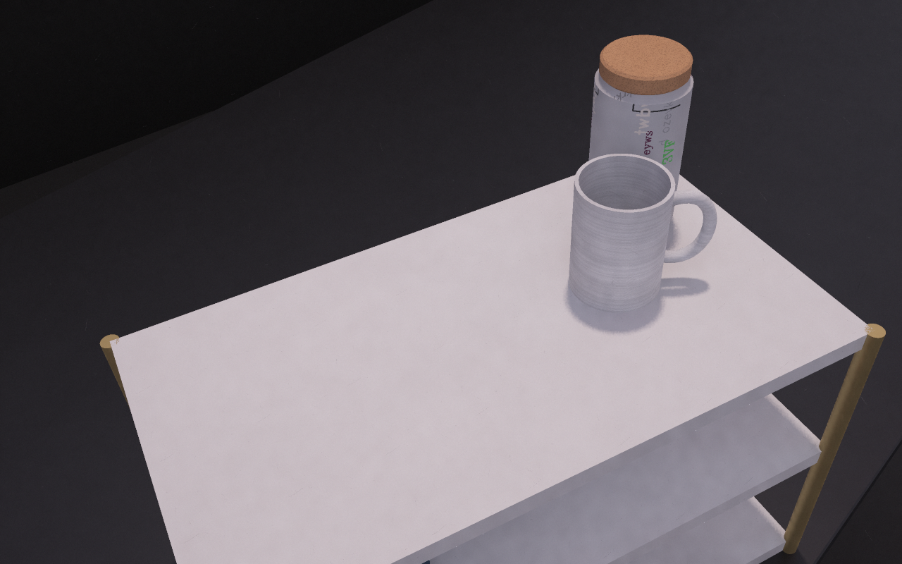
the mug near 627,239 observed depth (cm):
61.2
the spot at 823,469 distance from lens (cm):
73.8
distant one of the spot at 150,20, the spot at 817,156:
spot at 150,20
